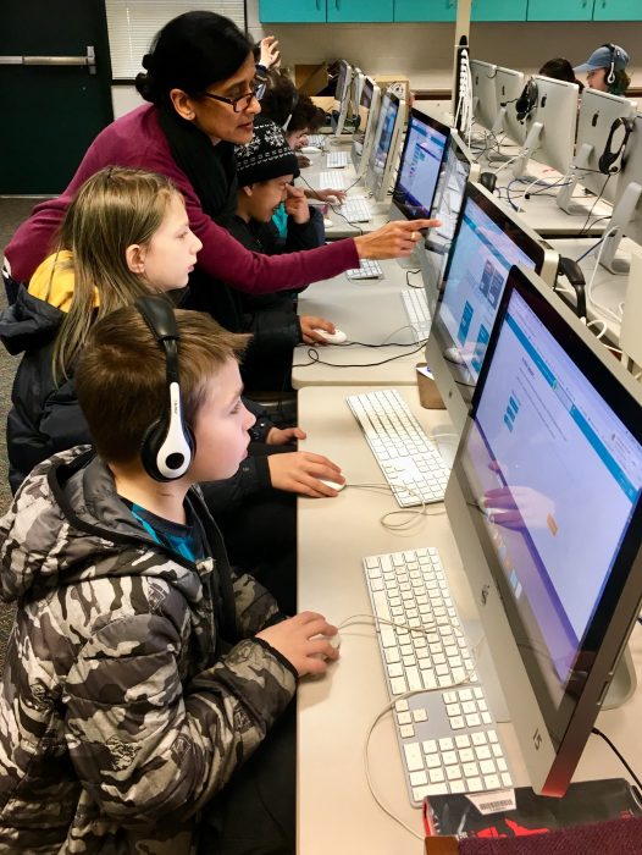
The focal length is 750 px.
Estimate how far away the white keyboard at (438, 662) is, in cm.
92.5
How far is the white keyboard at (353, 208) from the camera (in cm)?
327.3
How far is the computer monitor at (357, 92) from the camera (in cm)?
470.3
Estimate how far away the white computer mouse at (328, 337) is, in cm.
195.0
